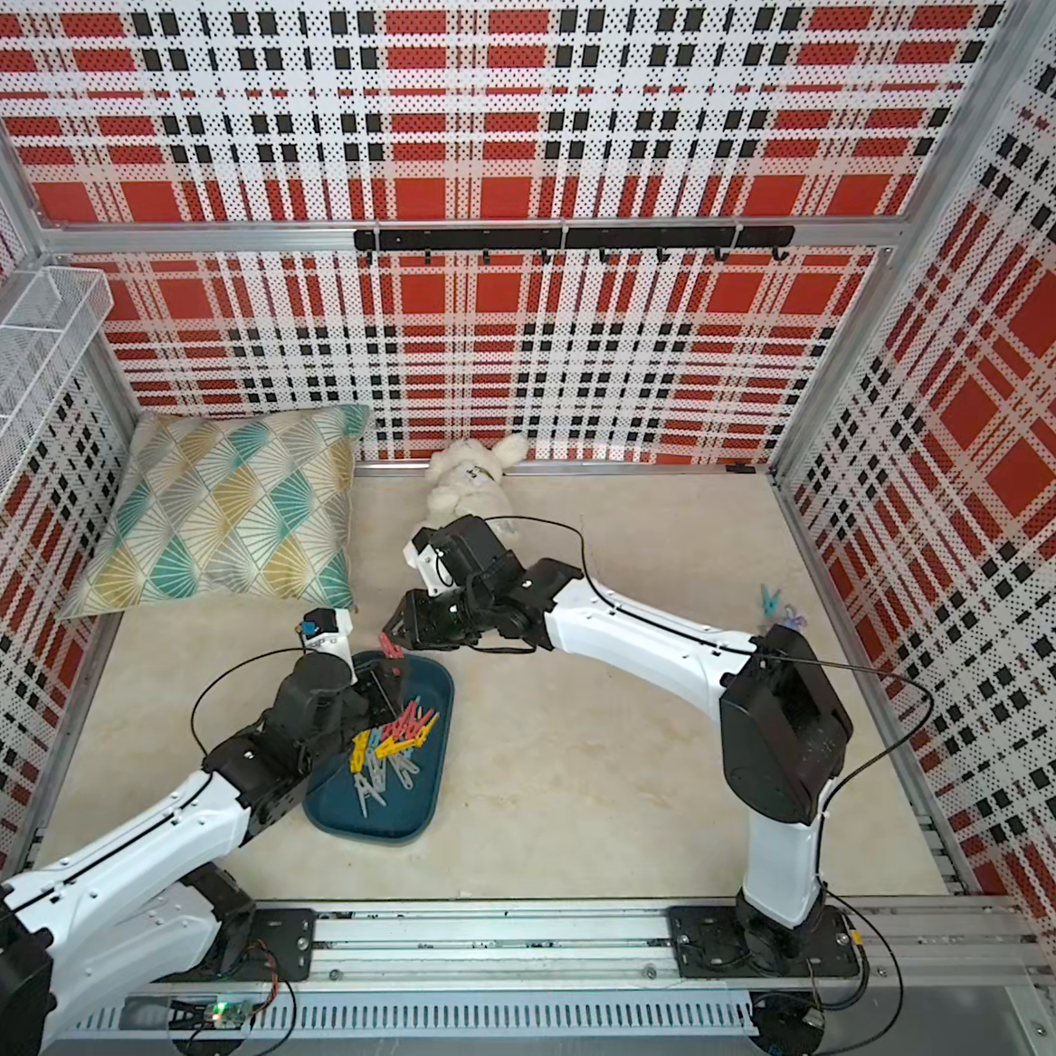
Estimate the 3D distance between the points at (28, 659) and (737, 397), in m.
1.20
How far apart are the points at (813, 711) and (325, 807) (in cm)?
59.0
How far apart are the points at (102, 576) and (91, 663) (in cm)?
19.7
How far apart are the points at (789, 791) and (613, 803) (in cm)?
41.0
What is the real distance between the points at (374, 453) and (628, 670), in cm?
80.3
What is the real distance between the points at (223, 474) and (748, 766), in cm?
79.2
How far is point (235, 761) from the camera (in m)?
0.61
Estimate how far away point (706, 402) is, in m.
1.18
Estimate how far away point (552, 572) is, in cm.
65.6
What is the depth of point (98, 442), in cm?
110.2
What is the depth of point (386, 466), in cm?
130.9
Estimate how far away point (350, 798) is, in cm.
84.9
